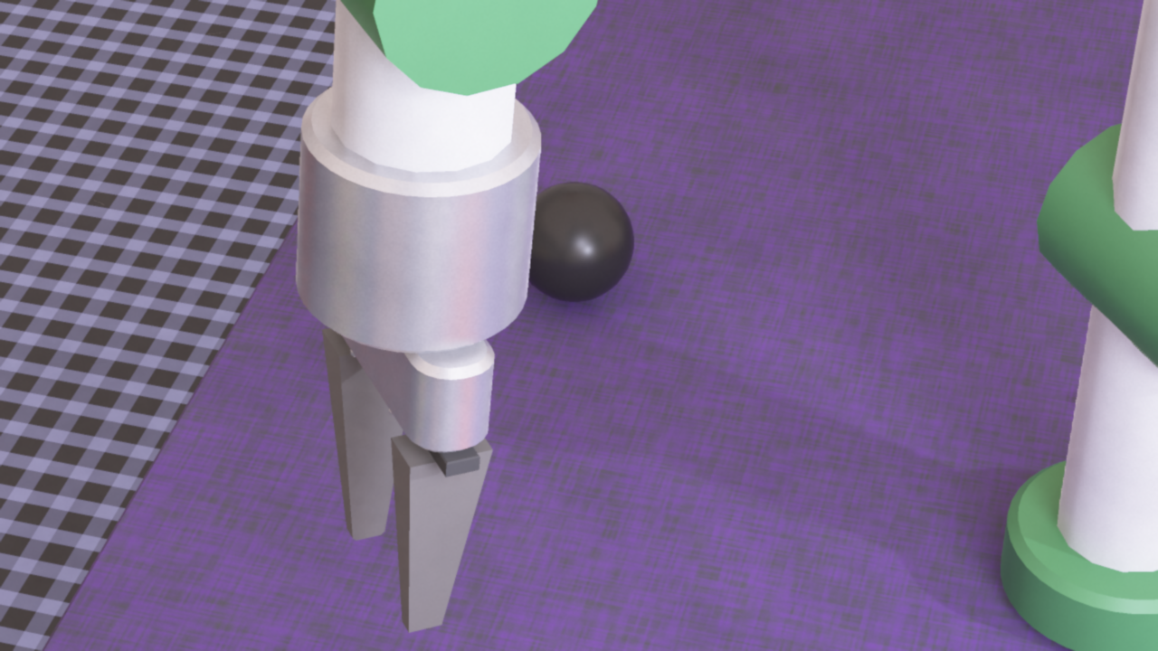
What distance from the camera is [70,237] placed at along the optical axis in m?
2.580

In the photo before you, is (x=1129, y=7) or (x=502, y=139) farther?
(x=1129, y=7)

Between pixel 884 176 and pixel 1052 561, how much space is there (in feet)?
1.052

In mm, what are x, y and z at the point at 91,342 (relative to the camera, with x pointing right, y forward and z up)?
(-436, 2458, -15)

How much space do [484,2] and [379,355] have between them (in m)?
0.147

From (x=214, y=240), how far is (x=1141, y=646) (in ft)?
5.207

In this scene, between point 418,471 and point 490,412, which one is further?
point 490,412

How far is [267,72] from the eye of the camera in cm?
280.0

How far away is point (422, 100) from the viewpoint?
80.9cm

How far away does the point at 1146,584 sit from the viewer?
1.109 meters

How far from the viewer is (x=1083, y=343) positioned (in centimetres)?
128.5

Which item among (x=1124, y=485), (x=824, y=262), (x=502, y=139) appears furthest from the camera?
(x=824, y=262)

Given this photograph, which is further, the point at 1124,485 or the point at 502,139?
the point at 1124,485

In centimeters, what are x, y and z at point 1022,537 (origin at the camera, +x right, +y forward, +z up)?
(18.3, 113.0, -8.7)

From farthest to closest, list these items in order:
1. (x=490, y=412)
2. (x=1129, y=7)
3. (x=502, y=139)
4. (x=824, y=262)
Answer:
(x=1129, y=7)
(x=824, y=262)
(x=490, y=412)
(x=502, y=139)

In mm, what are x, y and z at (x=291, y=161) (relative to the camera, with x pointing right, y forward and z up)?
(-280, 2679, 160)

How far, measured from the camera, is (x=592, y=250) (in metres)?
1.268

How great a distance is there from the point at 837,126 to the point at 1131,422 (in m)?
0.389

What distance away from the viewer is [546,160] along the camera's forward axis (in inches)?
54.93

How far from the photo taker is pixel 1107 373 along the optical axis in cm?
106.4

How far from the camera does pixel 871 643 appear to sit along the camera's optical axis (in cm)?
113.0

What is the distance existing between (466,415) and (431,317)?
36 mm

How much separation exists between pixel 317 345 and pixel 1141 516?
0.397 meters
